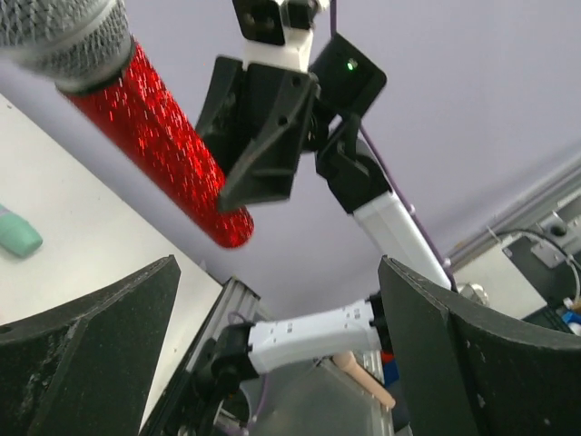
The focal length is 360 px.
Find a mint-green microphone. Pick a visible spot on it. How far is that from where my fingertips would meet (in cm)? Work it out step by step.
Where the fingertips would meet: at (277, 267), depth ≈ 14.9 cm
Mint-green microphone: at (21, 238), depth ≈ 51.4 cm
Forward = object depth − fingertip depth = 51.4 − 14.9 = 36.5 cm
Right of the fingertips ≈ -39.1 cm
Down from the fingertips ≈ 0.5 cm
Total distance = √(forward² + right² + down²) = √(36.5² + (-39.1)² + 0.5²) = 53.5 cm
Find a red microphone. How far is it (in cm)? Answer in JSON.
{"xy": [97, 65], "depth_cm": 13.2}
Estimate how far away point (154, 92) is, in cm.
16.4
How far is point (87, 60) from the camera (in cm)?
12.7
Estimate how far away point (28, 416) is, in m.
0.068
